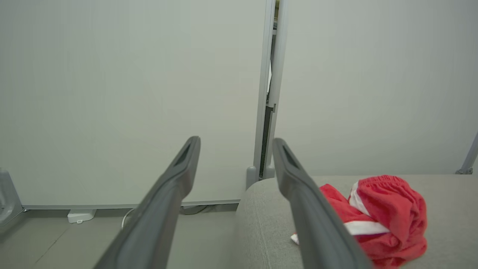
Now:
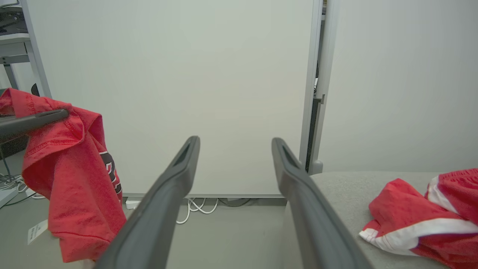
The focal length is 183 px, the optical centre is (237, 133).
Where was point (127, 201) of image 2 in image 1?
[70, 215]
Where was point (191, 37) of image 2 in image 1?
[142, 39]
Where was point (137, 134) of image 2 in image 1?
[80, 140]
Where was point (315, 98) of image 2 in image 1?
[267, 105]
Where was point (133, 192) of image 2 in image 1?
[76, 204]
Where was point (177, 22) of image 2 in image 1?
[126, 22]
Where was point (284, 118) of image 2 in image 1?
[239, 125]
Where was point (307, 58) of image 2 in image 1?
[260, 69]
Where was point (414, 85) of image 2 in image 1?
[352, 97]
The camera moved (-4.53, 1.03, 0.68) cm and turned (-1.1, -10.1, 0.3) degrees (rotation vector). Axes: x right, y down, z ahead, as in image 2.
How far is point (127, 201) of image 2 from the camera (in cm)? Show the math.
Match in image 1: (70, 215)
Lens distortion: too large to triangulate
Depth by eye ~ 83.5 cm
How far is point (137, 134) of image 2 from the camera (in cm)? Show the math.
Match in image 1: (80, 140)
Lens distortion: small
With the camera's turn undone = (80, 140) rotated by (1.1, 10.1, -0.3) degrees = (129, 136)
Parallax in x = 129 - 137 = -8 px, too small to triangulate
Depth by eye ~ 71.7 cm
